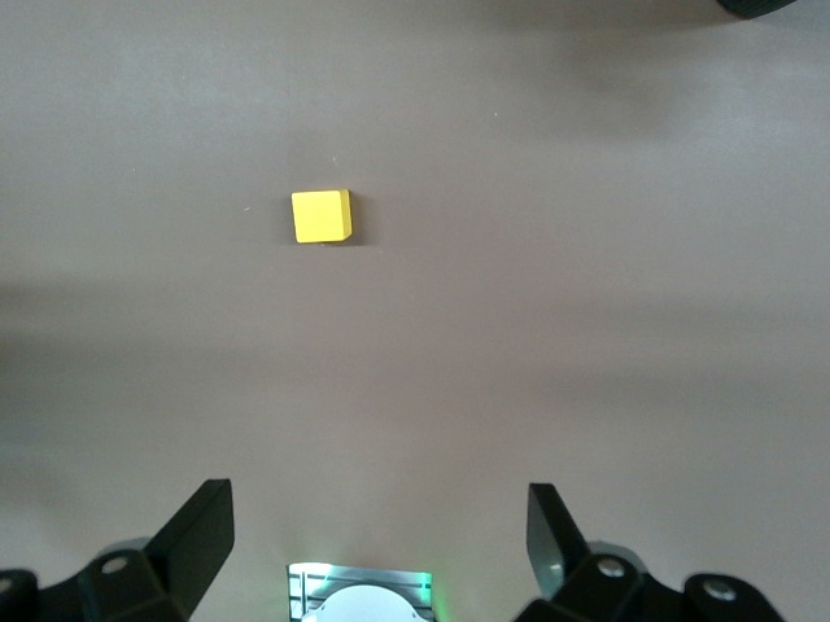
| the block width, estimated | 5.6 centimeters |
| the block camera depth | 50.2 centimeters |
